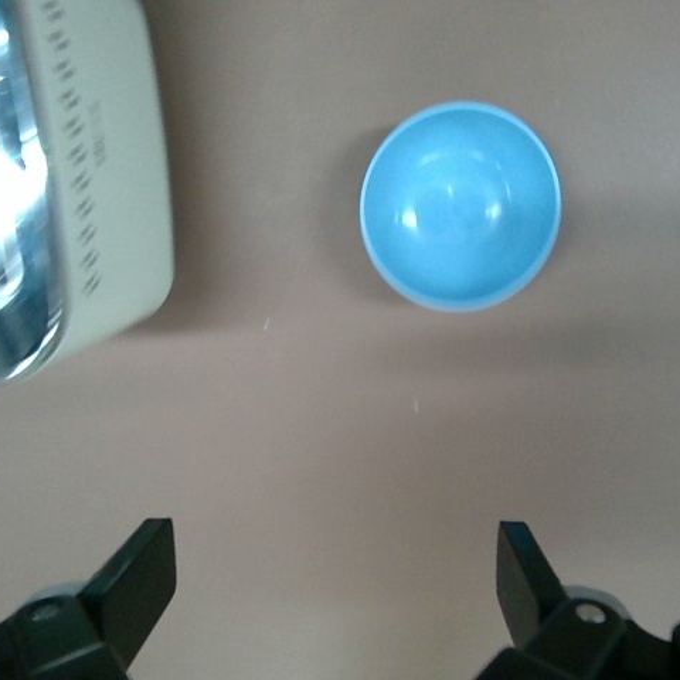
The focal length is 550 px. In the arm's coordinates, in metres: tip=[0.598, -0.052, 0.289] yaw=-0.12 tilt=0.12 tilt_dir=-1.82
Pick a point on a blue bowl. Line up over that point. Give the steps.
Blue bowl: at (461, 190)
Going straight down, the gripper lands at: (362, 349)
Error right in the picture ≈ 0.075 m
Error up in the picture ≈ 0.122 m
Picture right, in the arm's axes = (cos(yaw), sin(yaw)) = (cos(-0.12), sin(-0.12)) = (0.993, -0.120)
Picture up, in the arm's axes = (-sin(yaw), cos(yaw)) = (0.120, 0.993)
Move = error right × picture right + error up × picture up = 0.075 × (0.993, -0.120) + 0.122 × (0.120, 0.993) = (0.089, 0.112) m
Target = tip + move = (0.598, -0.052) + (0.089, 0.112) = (0.687, 0.060) m
Distance to move = √(0.089² + 0.112²) = 0.143 m
Lined up before moving (within 0.02 m)? 0.143 ≥ 0.02, so no
